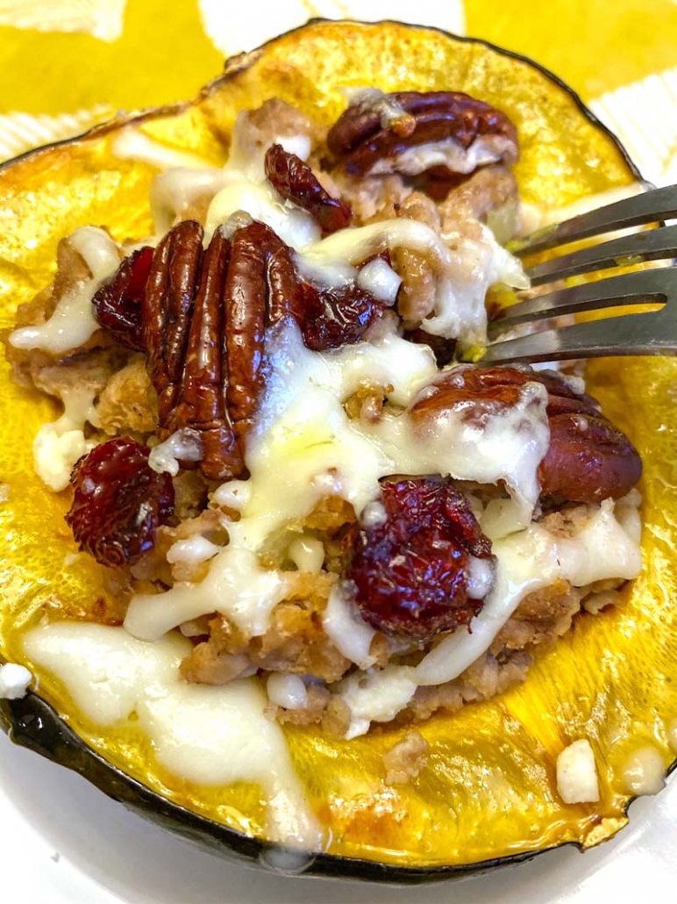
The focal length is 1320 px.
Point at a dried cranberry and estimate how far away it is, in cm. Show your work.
Position in the image: (417, 561)
Edges: (402, 633), (435, 479)
Span in pixels = √((435 − 402)² + (633 − 479)²) = 157 px
Actual span ≈ 2.2 cm
Depth = focal length × actual span ÷ span in pixels = 1320 × 2.2 ÷ 157 = 18.5 cm
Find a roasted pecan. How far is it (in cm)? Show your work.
Position in the image: (231, 330)
Edges: (166, 434), (278, 238)
Span in pixels = √((278 − 166)² + (434 − 238)²) = 226 px
Actual span ≈ 3.2 cm
Depth = focal length × actual span ÷ span in pixels = 1320 × 3.2 ÷ 226 = 18.7 cm
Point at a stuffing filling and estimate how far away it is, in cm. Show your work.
Position in the image: (331, 422)
Edges: (136, 134), (466, 699)
Span in pixels = √((466 − 136)² + (699 − 134)²) = 654 px
Actual span ≈ 9.5 cm
Depth = focal length × actual span ÷ span in pixels = 1320 × 9.5 ÷ 654 = 19.2 cm
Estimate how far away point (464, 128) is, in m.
0.221
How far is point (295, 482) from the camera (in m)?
0.183
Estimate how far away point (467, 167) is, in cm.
22.3
